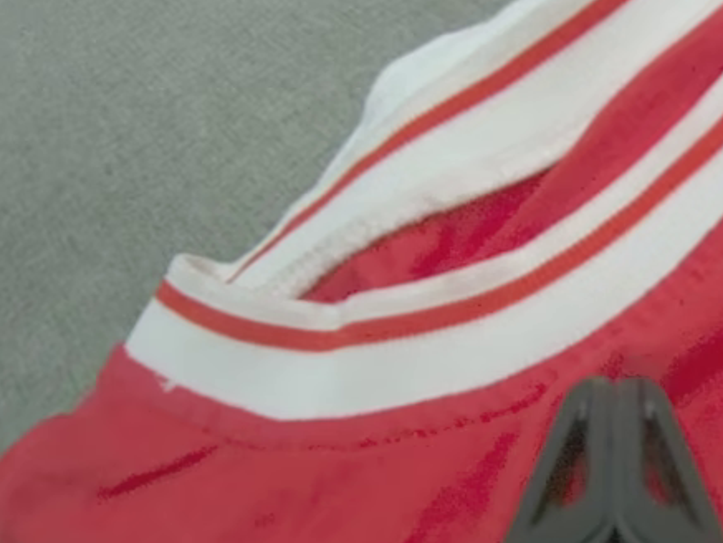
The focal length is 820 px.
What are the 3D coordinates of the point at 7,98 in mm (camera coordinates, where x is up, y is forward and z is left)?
(53, 306, 107)

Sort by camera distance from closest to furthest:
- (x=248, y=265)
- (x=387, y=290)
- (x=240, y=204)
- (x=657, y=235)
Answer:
(x=657, y=235) → (x=387, y=290) → (x=248, y=265) → (x=240, y=204)

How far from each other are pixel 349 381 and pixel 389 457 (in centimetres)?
1.5

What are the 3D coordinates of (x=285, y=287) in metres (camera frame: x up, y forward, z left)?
(-0.003, 0.148, 0.012)

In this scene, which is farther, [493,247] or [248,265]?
[248,265]

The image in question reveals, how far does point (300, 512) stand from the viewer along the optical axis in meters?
0.12

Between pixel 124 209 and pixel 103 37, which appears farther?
pixel 103 37

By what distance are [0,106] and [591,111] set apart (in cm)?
22.4

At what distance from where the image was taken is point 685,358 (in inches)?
4.14

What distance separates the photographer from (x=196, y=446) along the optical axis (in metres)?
0.14

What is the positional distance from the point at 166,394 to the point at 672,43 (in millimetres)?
104

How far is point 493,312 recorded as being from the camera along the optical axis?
0.409 feet

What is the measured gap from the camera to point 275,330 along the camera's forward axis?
0.14 m

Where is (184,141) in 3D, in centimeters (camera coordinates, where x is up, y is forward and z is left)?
(3.3, 23.8, 4.3)

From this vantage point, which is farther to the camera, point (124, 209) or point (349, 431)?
point (124, 209)

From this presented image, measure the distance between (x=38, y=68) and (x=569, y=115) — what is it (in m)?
0.23

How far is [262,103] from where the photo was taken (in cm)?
23.6

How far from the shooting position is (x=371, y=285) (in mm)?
140

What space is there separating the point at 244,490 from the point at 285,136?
4.30 inches

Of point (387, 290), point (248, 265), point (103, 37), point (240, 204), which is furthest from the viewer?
point (103, 37)

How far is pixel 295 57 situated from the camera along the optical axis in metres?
0.25

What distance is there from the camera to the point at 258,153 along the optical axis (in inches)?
8.66
